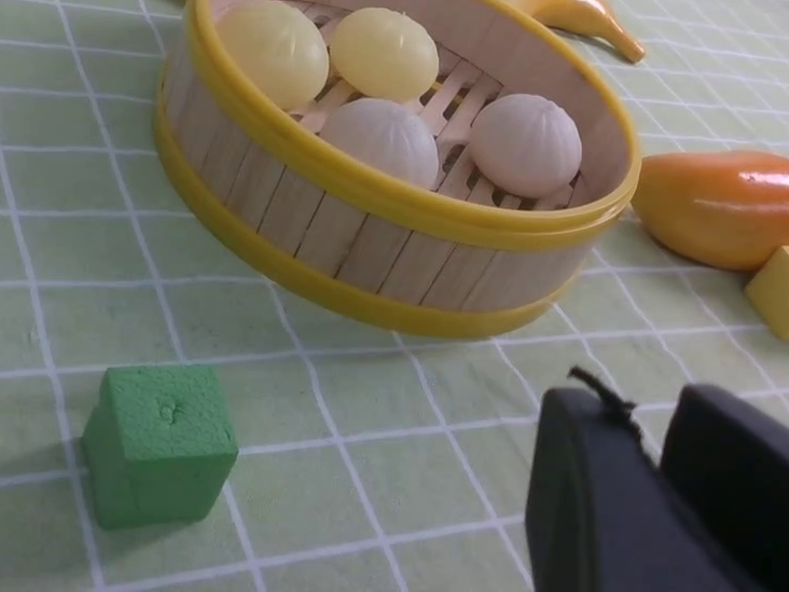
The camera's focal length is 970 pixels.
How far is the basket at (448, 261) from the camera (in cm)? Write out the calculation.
True span ≈ 19.0 cm
Edges: (179, 45), (599, 236)
Apparent span = √((599 - 179)² + (236 - 45)²) = 461 px
Distance = focal length × true span / apparent span = 970 × 19.0 / 461 = 40.0 cm
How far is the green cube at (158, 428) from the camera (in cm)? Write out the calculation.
True span ≈ 4.6 cm
Edges: (152, 366), (167, 522)
Apparent span = √((167 - 152)² + (522 - 366)²) = 157 px
Distance = focal length × true span / apparent span = 970 × 4.6 / 157 = 28.4 cm
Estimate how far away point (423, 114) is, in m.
0.488
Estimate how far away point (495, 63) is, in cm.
54.9
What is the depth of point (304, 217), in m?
0.374
